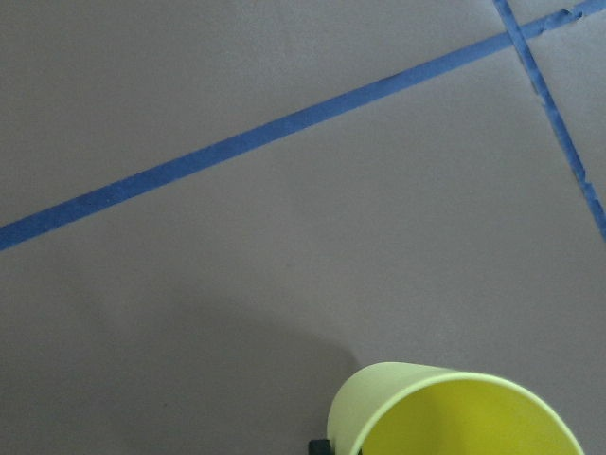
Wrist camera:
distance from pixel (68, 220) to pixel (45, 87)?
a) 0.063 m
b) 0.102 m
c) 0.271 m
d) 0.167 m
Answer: a) 0.063 m
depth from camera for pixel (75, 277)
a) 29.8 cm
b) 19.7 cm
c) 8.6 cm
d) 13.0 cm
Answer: b) 19.7 cm
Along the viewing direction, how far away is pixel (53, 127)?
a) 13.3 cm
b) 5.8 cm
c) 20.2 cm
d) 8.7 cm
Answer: c) 20.2 cm
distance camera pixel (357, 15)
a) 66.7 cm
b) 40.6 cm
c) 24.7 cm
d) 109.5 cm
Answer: c) 24.7 cm
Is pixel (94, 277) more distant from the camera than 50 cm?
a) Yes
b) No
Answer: b) No
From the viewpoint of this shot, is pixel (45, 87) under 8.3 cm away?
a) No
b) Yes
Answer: a) No
